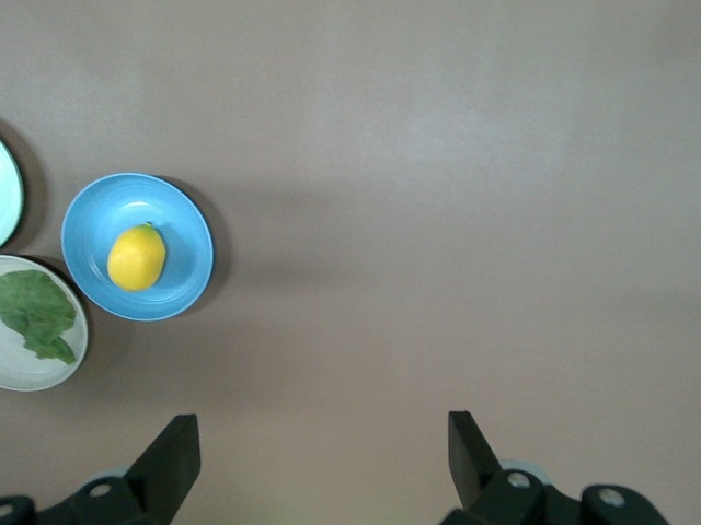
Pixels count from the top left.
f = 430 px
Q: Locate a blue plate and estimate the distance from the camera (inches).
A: [180, 236], 22.4 inches
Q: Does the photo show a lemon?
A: Yes.
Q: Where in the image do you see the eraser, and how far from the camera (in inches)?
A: Not visible.
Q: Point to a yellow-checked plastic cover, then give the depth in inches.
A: Yellow-checked plastic cover not visible.
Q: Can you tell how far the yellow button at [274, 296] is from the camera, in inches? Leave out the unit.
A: Not in frame.
